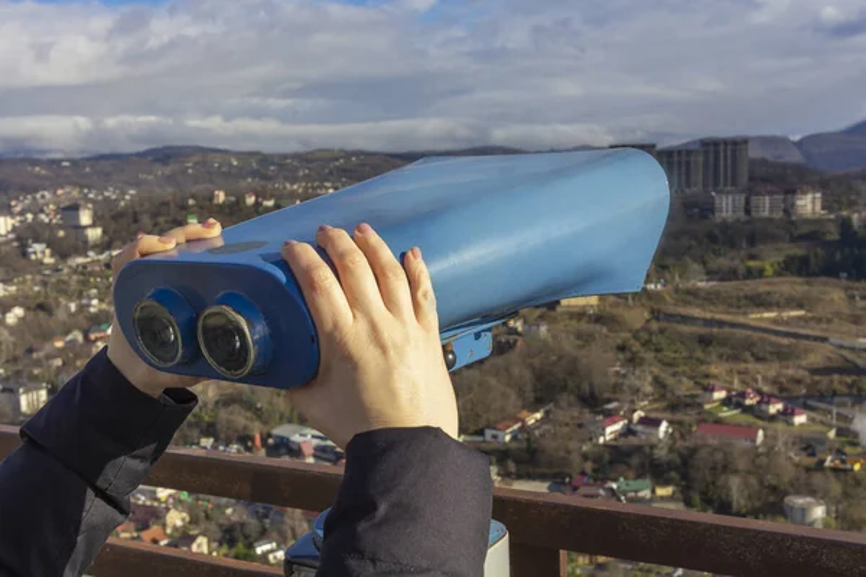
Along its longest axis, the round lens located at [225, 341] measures 5.3 centimetres.
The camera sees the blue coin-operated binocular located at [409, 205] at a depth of 120.6 centimetres.
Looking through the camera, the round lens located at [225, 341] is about 102.4 centimetres away.
